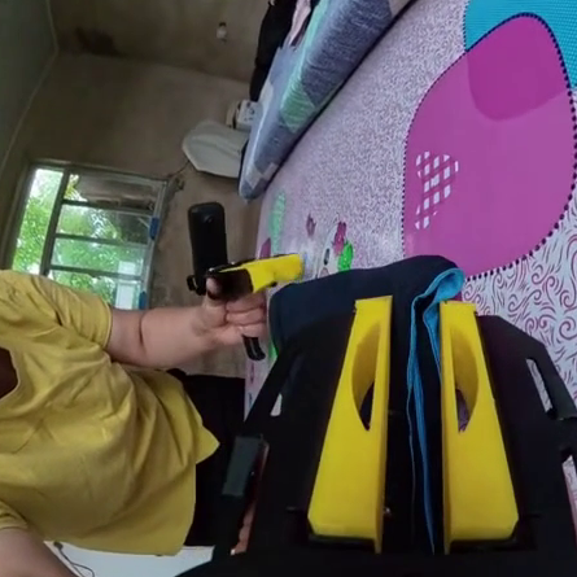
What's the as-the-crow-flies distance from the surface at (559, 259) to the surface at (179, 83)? That's roughly 574 centimeters.
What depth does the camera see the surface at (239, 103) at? Somewhere near 486 centimeters.
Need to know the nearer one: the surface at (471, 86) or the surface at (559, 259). the surface at (559, 259)
